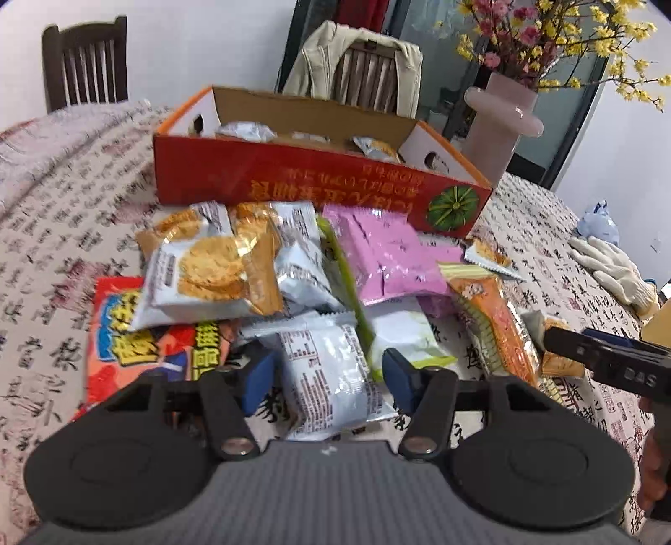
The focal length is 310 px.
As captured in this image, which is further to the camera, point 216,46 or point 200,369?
point 216,46

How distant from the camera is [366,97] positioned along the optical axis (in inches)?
43.20

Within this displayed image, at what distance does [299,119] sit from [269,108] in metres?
0.048

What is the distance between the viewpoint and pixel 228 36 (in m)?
1.237

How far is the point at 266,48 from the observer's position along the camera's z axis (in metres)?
1.333

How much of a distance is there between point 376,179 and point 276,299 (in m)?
0.163

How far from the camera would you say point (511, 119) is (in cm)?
38.5

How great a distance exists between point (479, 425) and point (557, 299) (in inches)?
8.72

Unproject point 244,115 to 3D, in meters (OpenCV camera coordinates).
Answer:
(-0.125, -0.238, 0.402)

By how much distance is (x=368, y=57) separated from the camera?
3.249 ft

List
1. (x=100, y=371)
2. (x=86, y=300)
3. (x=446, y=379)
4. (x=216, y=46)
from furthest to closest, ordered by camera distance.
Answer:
(x=216, y=46), (x=86, y=300), (x=100, y=371), (x=446, y=379)

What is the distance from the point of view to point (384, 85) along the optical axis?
3.529 feet

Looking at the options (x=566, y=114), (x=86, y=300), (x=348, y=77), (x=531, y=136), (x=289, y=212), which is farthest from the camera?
(x=566, y=114)

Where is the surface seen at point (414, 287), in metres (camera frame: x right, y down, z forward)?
(0.052, 0.006, 0.191)

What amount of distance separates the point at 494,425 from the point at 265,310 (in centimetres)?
11.4

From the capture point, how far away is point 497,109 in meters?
0.389

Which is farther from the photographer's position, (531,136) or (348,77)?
(348,77)

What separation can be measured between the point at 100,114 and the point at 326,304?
1.675ft

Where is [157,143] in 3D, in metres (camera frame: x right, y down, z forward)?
(-0.140, -0.110, 0.209)

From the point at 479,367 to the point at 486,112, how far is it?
1.338 feet

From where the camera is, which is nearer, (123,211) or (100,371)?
(100,371)

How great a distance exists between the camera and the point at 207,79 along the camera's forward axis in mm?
1387

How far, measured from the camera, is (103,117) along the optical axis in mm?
358
